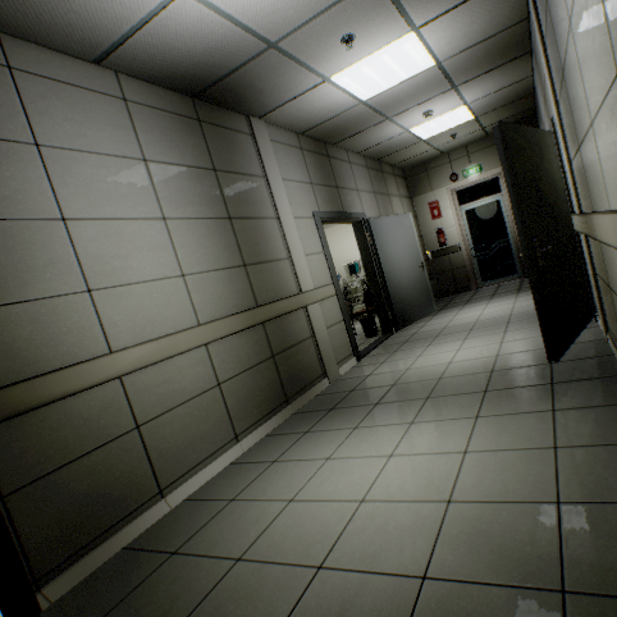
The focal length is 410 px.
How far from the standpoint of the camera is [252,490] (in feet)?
9.29

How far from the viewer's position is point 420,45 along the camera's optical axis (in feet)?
13.9

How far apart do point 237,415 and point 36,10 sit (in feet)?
10.2

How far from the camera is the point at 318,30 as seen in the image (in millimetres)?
3563

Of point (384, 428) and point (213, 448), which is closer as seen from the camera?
point (384, 428)

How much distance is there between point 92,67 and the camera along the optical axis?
3.32 metres

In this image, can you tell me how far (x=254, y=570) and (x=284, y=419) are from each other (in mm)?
2217

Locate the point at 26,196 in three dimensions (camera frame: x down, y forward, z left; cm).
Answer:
(-68, 270, 172)

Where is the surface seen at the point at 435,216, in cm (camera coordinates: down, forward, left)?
(-222, 988, -315)

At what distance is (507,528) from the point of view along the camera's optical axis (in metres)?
1.68

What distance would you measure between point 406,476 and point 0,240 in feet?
8.94

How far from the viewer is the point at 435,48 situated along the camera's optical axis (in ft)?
14.4

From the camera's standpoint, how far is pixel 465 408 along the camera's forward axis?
9.96ft

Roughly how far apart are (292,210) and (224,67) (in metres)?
1.82

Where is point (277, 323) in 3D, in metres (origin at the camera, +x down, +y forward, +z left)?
(0.17, 4.48, 0.32)

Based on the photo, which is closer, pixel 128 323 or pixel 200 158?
pixel 128 323

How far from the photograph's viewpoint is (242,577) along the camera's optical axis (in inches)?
76.8

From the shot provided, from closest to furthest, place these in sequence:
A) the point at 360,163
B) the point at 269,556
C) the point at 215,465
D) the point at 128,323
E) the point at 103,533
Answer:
the point at 269,556 → the point at 103,533 → the point at 128,323 → the point at 215,465 → the point at 360,163

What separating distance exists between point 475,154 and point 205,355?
8306mm

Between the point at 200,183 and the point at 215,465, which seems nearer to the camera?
the point at 215,465

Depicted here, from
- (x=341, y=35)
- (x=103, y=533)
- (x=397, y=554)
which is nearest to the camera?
(x=397, y=554)

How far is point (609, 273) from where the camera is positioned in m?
2.50

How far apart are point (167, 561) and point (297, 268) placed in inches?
132
